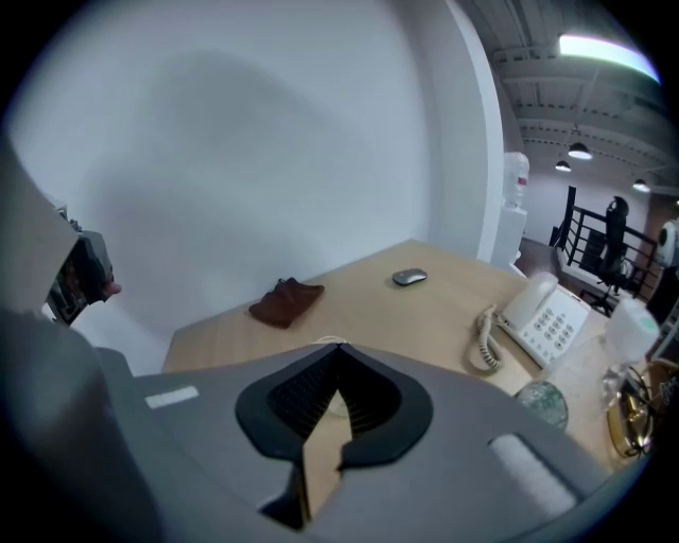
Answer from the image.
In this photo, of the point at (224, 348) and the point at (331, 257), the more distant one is the point at (331, 257).
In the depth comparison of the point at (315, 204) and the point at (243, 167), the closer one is the point at (243, 167).
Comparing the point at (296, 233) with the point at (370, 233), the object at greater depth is the point at (370, 233).
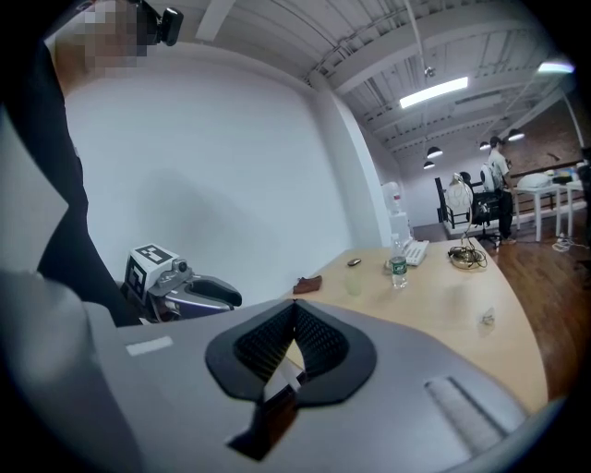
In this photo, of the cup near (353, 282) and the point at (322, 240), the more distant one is the point at (322, 240).
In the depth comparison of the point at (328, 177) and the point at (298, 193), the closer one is the point at (298, 193).
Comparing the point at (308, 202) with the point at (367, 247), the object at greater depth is the point at (367, 247).
